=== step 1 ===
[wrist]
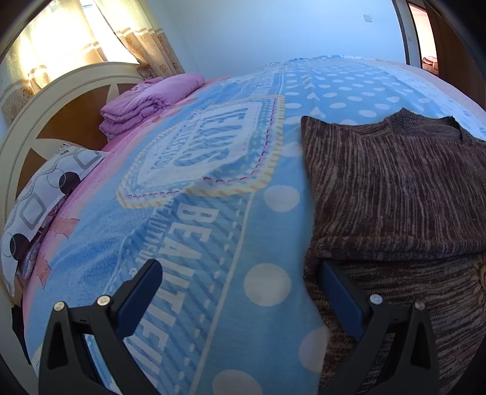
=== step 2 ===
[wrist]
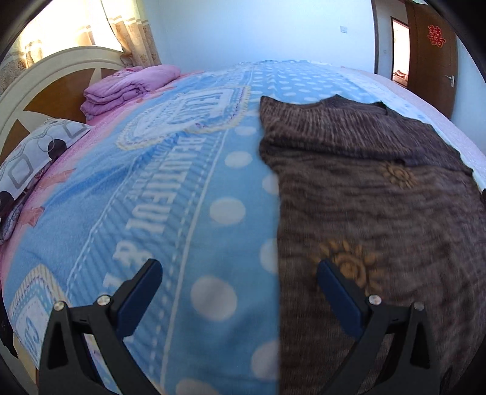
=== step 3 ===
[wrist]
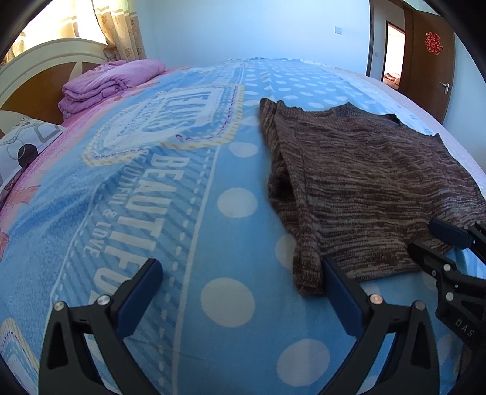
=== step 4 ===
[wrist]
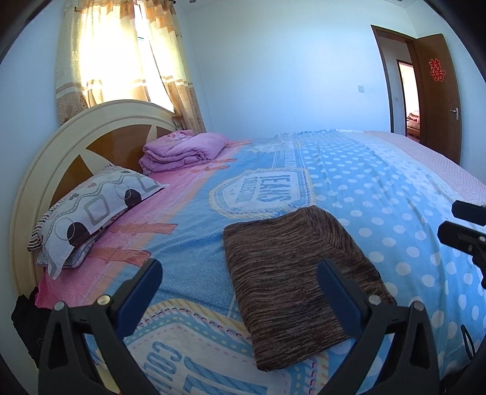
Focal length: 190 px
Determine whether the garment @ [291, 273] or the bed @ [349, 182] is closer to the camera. garment
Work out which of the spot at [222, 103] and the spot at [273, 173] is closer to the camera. spot at [273, 173]
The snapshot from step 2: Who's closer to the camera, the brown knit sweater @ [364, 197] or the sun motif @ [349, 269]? sun motif
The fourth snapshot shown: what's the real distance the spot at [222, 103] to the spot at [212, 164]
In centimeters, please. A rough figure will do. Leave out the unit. 172
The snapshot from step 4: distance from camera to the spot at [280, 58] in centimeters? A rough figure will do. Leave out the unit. 172
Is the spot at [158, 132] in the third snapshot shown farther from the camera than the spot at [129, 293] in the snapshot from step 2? Yes.
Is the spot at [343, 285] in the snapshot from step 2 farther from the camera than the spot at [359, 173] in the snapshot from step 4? No.
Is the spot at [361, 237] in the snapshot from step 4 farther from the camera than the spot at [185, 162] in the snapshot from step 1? Yes.
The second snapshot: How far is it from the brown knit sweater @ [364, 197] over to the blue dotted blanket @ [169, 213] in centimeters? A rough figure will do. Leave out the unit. 18
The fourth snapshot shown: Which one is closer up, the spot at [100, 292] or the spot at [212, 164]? spot at [100, 292]
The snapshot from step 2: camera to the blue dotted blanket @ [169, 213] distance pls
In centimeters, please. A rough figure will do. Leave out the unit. 16
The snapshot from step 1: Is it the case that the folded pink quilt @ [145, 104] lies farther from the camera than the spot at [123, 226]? Yes.
